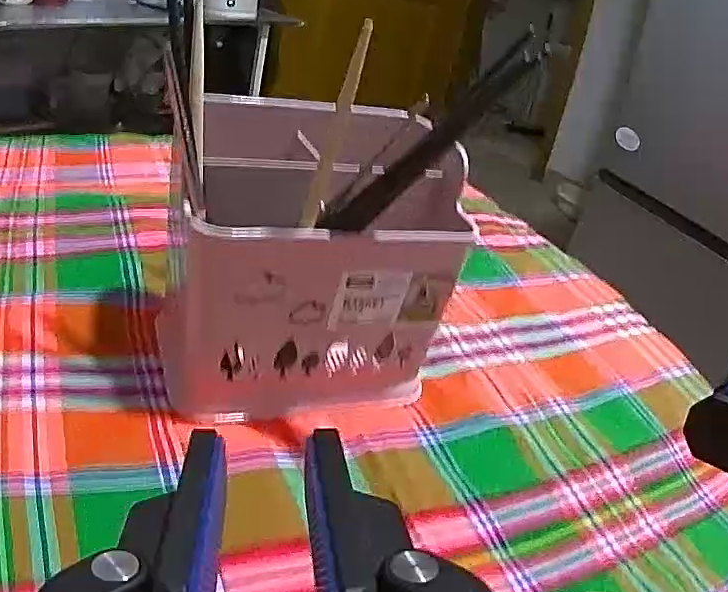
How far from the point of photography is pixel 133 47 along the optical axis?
5.027 feet

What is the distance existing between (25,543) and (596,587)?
26.5 cm

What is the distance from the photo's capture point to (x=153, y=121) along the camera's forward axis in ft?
5.143

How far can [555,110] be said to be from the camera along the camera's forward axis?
3.153 metres

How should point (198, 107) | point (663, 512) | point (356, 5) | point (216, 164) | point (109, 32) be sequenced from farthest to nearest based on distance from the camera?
point (356, 5)
point (109, 32)
point (663, 512)
point (216, 164)
point (198, 107)

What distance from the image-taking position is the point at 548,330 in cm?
45.2

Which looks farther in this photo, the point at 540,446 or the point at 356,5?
the point at 356,5

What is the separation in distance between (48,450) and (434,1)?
207.8cm

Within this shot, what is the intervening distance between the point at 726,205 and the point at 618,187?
0.839 ft

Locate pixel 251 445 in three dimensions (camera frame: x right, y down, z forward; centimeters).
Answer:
(-5.5, 7.4, 29.5)

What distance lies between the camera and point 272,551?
24.7 centimetres

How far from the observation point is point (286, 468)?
0.289m

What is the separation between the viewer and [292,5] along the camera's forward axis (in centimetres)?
158.0

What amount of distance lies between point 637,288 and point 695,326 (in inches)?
6.26

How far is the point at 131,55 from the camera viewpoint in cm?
153.9

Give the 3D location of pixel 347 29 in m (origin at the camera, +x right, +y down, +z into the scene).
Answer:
(-0.032, -0.815, 1.764)

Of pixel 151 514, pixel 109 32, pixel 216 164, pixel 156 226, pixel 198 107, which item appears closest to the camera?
pixel 151 514

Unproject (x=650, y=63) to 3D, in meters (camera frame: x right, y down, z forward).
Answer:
(0.622, -0.479, 1.136)

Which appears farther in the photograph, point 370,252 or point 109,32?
point 109,32

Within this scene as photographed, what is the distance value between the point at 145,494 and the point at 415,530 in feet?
0.412

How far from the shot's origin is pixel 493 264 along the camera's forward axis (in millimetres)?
520

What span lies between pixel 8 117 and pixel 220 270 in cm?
150.3

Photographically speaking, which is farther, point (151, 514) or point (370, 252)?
point (370, 252)
